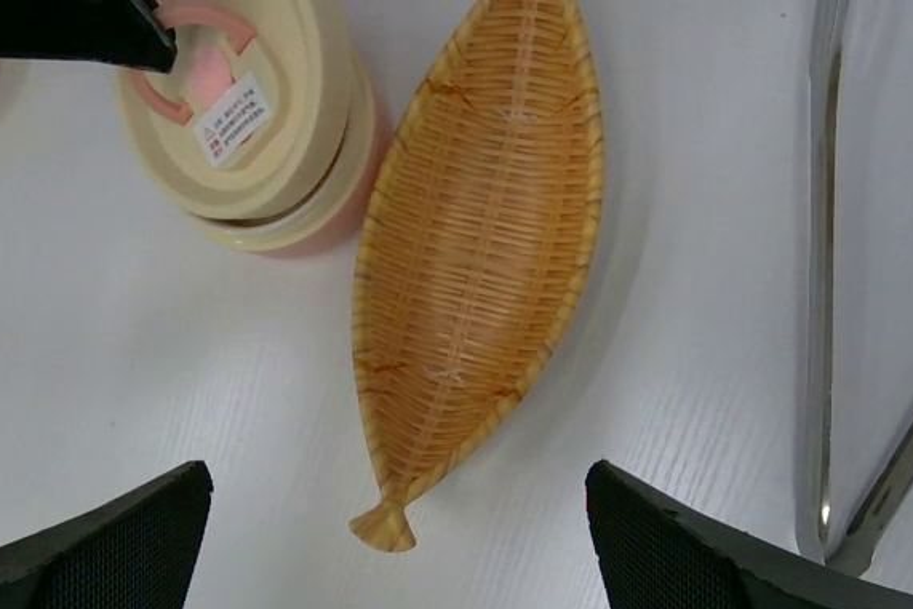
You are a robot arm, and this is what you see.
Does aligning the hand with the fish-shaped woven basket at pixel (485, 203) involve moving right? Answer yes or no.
Yes.
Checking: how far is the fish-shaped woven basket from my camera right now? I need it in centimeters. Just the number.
31.0
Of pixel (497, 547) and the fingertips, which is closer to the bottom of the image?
Pixel (497, 547).
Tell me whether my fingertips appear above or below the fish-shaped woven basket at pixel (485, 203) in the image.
Below.
